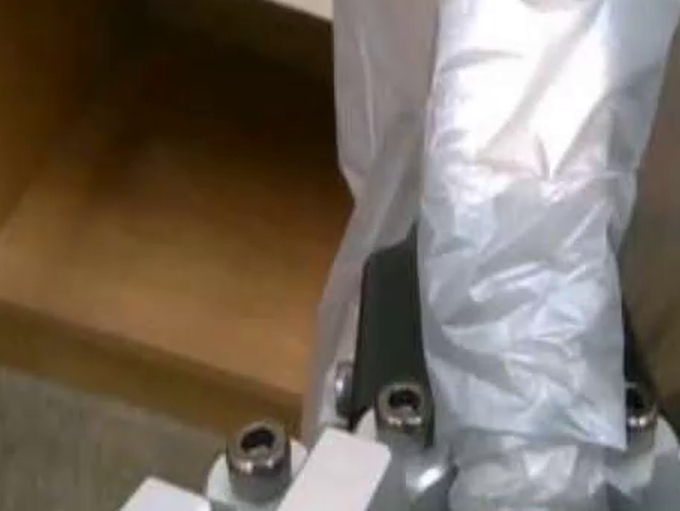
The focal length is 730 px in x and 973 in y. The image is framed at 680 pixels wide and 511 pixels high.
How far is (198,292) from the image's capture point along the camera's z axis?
20.64 inches

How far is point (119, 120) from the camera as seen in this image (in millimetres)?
613

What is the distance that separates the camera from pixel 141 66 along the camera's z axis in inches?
25.90

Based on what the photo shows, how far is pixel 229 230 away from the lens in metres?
0.563

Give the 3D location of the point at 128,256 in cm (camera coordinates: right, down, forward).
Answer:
(-14.7, 0.0, 53.2)

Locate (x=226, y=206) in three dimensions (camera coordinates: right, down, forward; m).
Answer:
(-0.086, -0.030, 0.577)

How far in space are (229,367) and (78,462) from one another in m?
0.114

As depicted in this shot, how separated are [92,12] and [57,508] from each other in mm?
286

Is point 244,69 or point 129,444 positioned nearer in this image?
point 129,444

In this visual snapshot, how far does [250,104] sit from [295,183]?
86 mm

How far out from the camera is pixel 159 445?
1.724ft

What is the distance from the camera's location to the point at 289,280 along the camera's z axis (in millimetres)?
544

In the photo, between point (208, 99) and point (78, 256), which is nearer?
point (78, 256)

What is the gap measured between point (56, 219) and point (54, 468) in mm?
130

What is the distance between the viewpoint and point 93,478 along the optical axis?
1.660ft

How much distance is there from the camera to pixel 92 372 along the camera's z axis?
0.528 m
